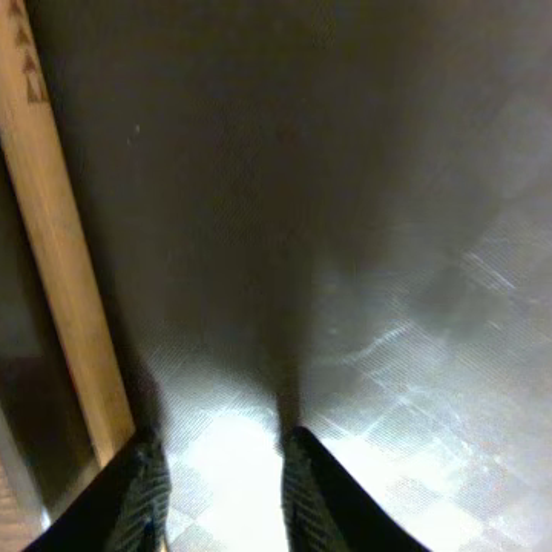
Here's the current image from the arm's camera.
Question: Need the vertical delta between the gripper's pointing axis and the wooden chopstick at column 54, row 230 in gripper coordinates.
[A] 4 centimetres up [B] 4 centimetres down
Answer: A

Question: Is the wooden chopstick at column 54, row 230 to the gripper's left or to its right?
[A] left [B] right
Answer: A

